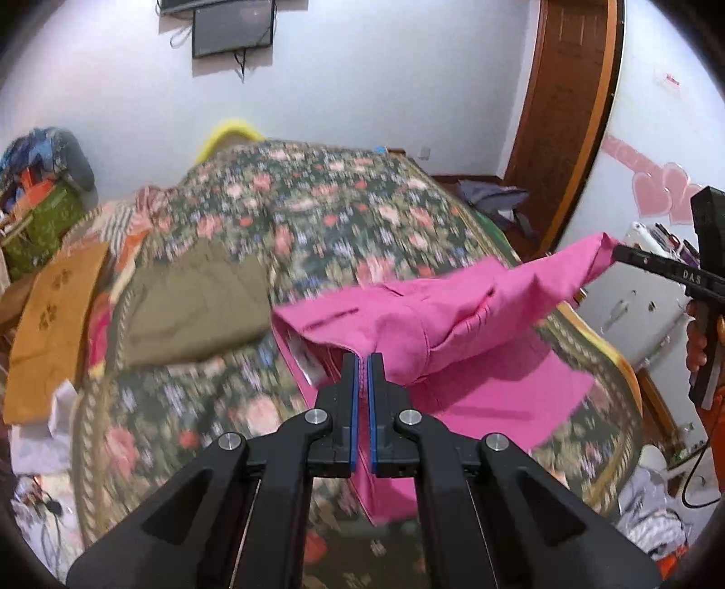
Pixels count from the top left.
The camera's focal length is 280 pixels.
Measured from the camera, the spot at pixel (416, 250) is 44 cm away.
From the lens, the spot at pixel (321, 68) is about 112 cm away.
In terms of distance to the camera, between the spot at pixel (178, 407) and the spot at pixel (277, 96) the larger belongs to the spot at pixel (277, 96).
From the spot at pixel (563, 229) to the spot at pixel (277, 96) it is 166 cm.
distance from the spot at pixel (178, 407) to the spot at pixel (321, 68) is roughly 159 cm
In the real scene, the spot at pixel (416, 208) and the spot at pixel (416, 250) are separated by 11 cm, point to point.
From where the picture was taken, the spot at pixel (563, 229) is about 117 cm away.
